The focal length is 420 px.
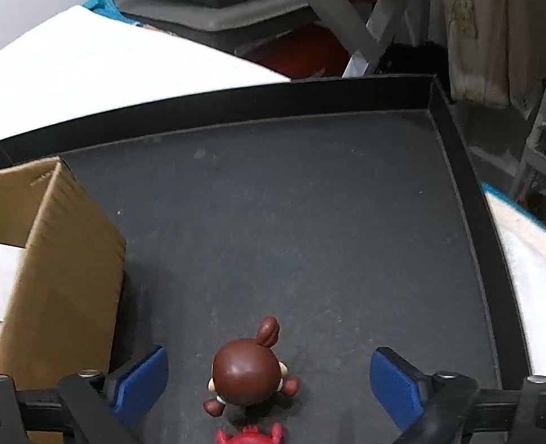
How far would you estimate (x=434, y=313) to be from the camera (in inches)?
8.79

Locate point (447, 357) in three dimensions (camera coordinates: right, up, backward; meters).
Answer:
(0.095, -0.072, -0.206)

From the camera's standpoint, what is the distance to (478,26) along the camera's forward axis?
504mm

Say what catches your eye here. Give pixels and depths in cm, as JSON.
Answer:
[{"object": "brown-headed figurine", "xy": [249, 373], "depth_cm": 18.0}, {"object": "tray", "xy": [313, 229], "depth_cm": 27.1}, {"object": "box", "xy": [60, 285], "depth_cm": 18.3}]

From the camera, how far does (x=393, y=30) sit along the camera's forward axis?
0.691 metres

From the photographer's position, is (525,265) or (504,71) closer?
(525,265)

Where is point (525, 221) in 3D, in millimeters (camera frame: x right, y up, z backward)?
(167, 3, -243)

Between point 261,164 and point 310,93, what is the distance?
0.235 ft

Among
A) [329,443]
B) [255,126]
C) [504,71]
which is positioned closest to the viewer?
[329,443]

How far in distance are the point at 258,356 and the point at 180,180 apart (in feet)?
0.575

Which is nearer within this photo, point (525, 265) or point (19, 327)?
point (19, 327)

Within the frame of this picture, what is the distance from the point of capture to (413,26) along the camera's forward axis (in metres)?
0.749

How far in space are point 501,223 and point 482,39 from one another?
40.0 cm

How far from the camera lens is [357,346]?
21.9cm

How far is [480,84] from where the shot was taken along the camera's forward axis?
1.811ft

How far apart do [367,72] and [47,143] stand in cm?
54.5

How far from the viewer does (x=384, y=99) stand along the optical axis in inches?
12.80

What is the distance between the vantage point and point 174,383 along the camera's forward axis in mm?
219
